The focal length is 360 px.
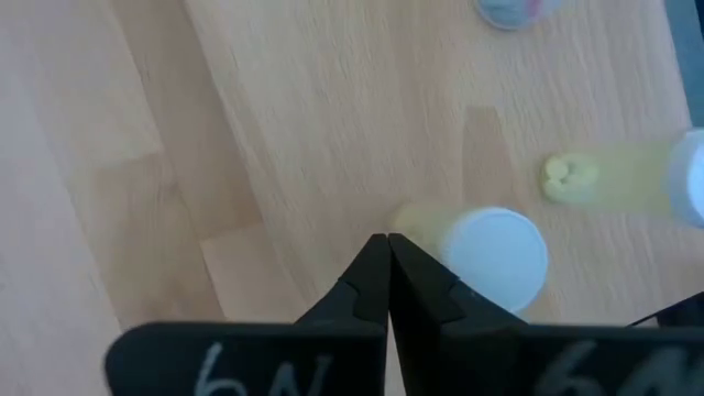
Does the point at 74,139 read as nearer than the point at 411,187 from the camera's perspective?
No

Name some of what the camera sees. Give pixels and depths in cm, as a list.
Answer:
- yellow bottle [490, 255]: 8.8 cm

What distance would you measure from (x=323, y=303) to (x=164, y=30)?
166 millimetres

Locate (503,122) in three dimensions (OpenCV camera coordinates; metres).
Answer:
(0.065, -0.031, 0.149)

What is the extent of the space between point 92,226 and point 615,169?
0.222 meters

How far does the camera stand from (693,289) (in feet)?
0.545

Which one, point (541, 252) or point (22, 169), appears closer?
point (541, 252)

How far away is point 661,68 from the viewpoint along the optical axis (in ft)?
0.521

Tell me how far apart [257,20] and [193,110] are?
0.063 m

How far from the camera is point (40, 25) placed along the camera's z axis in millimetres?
162

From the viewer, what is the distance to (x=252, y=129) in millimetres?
135

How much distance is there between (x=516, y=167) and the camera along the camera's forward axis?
151mm

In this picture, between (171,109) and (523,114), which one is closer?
(523,114)

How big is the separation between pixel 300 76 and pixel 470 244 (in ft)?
0.296

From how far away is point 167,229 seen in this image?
0.570ft

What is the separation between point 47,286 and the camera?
16.7 cm

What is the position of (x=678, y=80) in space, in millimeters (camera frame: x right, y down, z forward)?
(150, -52, 160)

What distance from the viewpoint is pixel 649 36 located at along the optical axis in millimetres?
157
